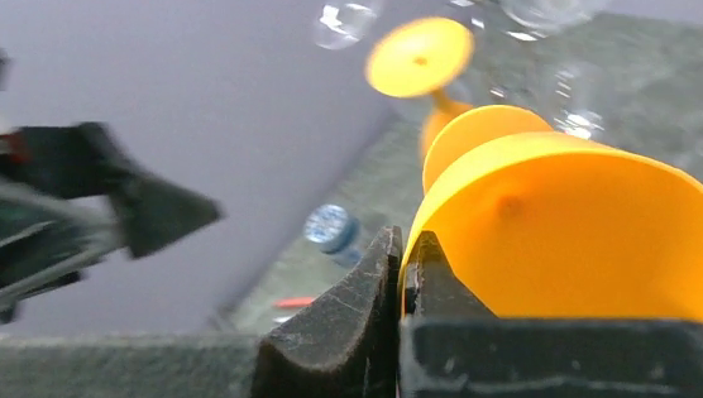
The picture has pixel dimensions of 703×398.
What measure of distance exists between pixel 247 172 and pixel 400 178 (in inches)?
8.77

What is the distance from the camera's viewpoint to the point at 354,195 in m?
0.86

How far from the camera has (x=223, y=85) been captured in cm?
76.1

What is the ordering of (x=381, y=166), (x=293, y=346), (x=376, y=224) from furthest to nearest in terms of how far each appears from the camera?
(x=381, y=166) → (x=376, y=224) → (x=293, y=346)

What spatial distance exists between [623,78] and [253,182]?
544mm

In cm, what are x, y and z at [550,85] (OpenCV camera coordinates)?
(28.5, -16.3, 74.9)

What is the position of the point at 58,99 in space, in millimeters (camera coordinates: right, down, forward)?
(-328, -114, 668)

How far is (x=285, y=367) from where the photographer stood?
0.132 feet

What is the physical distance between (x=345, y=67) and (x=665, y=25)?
46.8 centimetres

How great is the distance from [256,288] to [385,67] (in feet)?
1.84

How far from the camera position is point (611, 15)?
0.76 meters

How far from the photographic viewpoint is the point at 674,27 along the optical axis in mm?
678

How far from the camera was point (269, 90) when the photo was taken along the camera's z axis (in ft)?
2.62

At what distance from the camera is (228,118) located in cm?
78.3

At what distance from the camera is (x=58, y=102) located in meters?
0.67

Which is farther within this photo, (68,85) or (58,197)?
(68,85)

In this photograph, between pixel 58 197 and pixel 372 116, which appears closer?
pixel 58 197

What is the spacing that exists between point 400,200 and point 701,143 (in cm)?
40.1

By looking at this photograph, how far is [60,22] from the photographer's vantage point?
2.098 ft

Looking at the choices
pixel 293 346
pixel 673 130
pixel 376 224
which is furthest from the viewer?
pixel 376 224

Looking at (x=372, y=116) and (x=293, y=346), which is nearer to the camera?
(x=293, y=346)

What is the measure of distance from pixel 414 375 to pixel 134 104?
739mm

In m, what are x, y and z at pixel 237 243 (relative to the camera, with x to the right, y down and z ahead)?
(-0.167, 0.065, 0.859)
